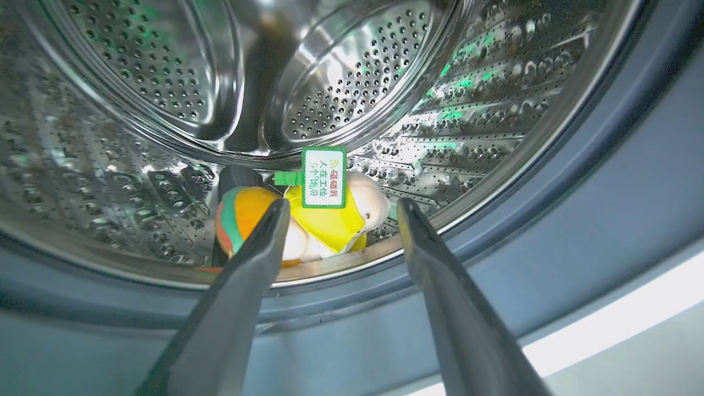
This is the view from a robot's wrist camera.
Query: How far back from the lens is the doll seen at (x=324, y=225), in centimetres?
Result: 22
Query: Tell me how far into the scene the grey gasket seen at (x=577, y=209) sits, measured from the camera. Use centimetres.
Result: 15
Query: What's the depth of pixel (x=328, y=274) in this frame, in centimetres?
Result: 21
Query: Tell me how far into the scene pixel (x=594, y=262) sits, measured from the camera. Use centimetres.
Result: 14
